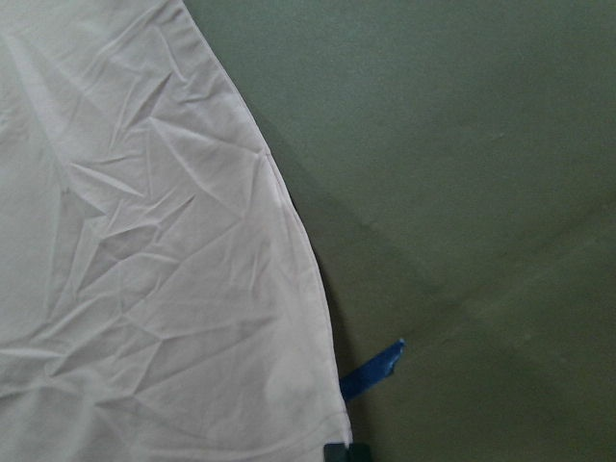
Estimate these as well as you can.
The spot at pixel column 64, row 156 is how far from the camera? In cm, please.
26.5cm
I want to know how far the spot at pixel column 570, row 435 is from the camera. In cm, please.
18.2cm
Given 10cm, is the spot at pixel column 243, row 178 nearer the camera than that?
no
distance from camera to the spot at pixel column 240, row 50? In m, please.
0.249m
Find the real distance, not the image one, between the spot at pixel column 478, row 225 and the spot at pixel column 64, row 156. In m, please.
0.235m
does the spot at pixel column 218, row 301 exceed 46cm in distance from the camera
no
